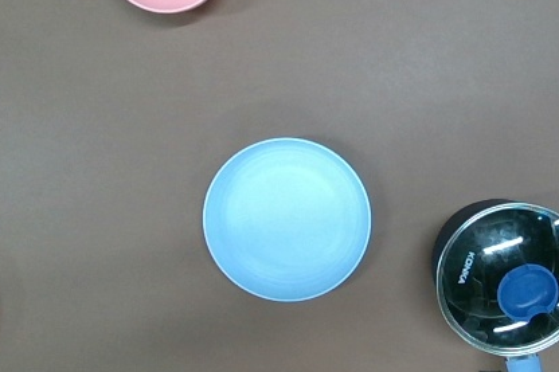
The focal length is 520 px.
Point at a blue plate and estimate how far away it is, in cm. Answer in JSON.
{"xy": [285, 206], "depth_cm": 63.7}
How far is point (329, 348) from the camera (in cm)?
66.0
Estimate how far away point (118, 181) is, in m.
0.637
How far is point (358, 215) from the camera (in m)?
0.632
